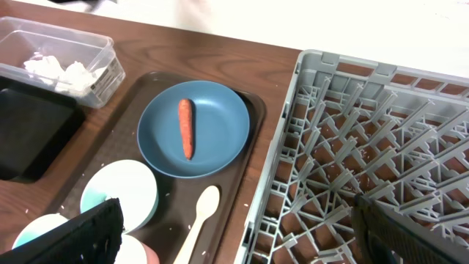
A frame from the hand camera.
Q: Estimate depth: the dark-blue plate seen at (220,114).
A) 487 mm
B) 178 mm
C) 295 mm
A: A
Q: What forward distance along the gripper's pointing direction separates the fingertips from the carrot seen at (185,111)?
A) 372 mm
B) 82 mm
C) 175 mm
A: A
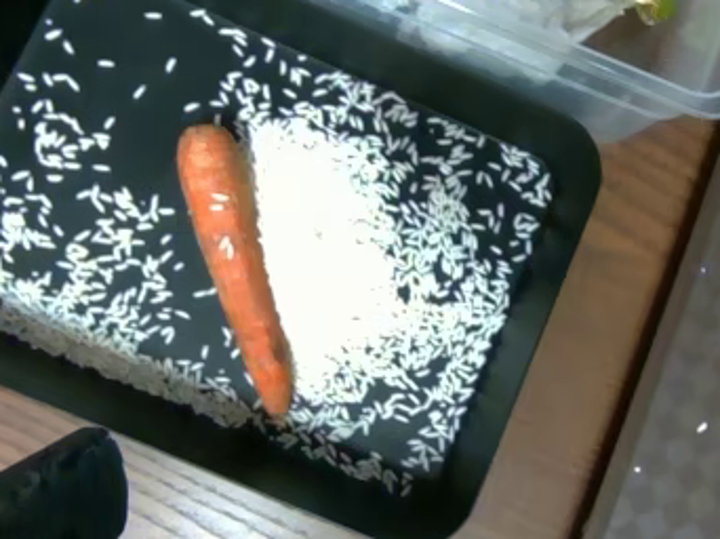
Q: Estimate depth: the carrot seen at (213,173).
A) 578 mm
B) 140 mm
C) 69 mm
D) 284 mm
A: D
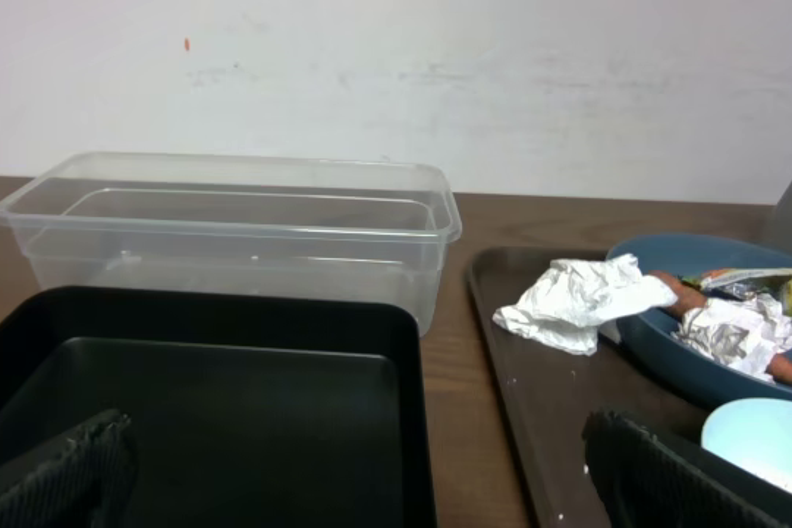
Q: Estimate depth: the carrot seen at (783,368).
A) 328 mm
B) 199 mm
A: A
